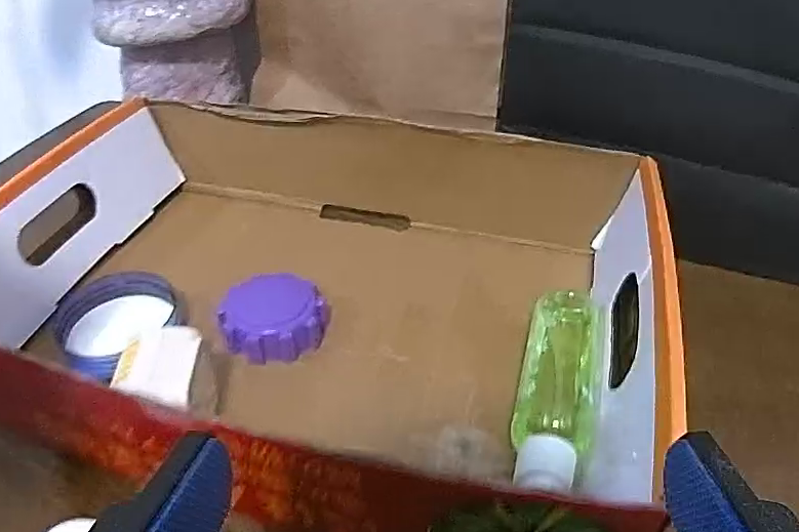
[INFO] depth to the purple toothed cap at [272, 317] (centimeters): 28.4
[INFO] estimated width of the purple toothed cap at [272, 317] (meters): 0.054
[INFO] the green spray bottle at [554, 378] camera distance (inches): 9.8
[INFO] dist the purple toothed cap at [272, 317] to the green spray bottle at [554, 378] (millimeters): 131
